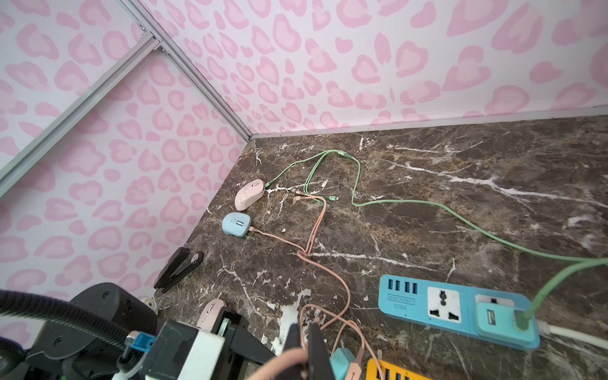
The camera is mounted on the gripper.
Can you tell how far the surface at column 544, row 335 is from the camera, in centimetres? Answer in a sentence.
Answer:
From where the picture was taken, the surface at column 544, row 335 is about 23.3 centimetres away.
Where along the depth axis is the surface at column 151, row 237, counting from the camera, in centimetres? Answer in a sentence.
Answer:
Relative to the camera, the surface at column 151, row 237 sits at a depth of 69.1 centimetres.
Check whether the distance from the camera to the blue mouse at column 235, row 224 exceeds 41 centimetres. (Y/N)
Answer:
Y
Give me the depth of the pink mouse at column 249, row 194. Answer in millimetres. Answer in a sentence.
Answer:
The distance from the camera to the pink mouse at column 249, row 194 is 601 millimetres.
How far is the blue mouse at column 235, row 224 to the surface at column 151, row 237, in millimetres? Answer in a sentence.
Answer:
The distance from the blue mouse at column 235, row 224 to the surface at column 151, row 237 is 344 millimetres.
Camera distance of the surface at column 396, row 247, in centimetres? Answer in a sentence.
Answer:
Looking through the camera, the surface at column 396, row 247 is about 35.8 centimetres away.
